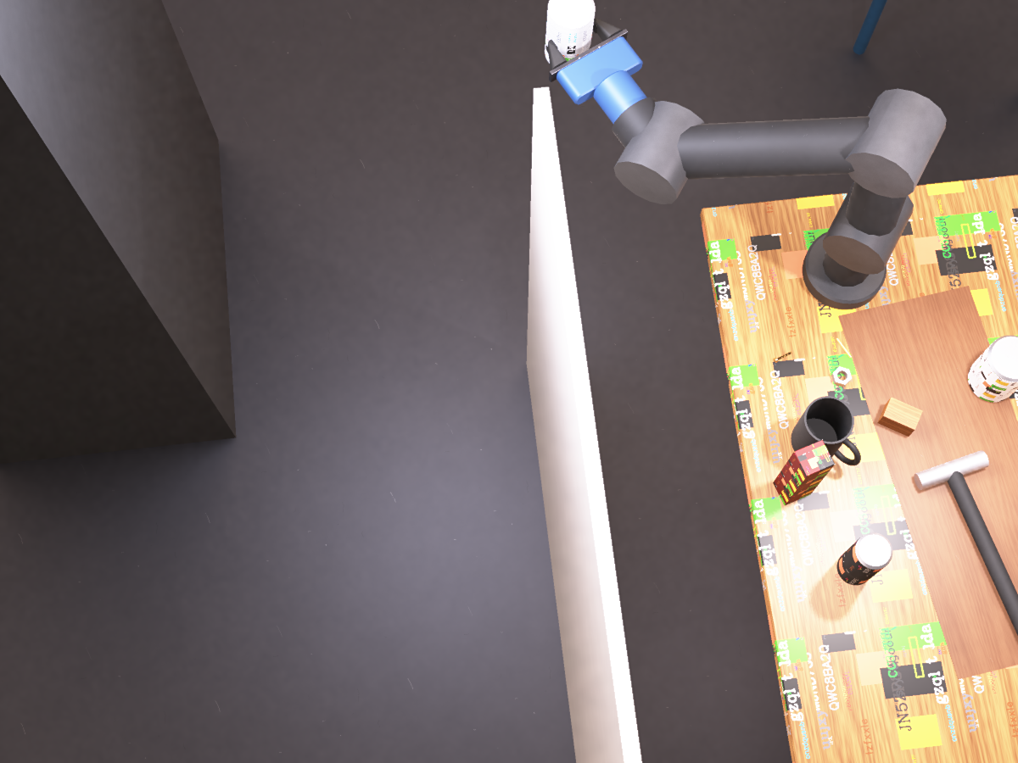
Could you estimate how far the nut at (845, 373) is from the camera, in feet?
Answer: Its depth is about 8 ft.
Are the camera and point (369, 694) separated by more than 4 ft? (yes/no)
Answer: yes
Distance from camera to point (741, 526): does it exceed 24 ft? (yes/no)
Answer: no
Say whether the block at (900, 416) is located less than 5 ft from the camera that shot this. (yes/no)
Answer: no
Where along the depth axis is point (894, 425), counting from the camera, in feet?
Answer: That's 7 ft.
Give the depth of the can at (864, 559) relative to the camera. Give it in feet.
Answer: Depth: 7 ft.
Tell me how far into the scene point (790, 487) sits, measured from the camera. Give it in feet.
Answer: Around 7 ft.
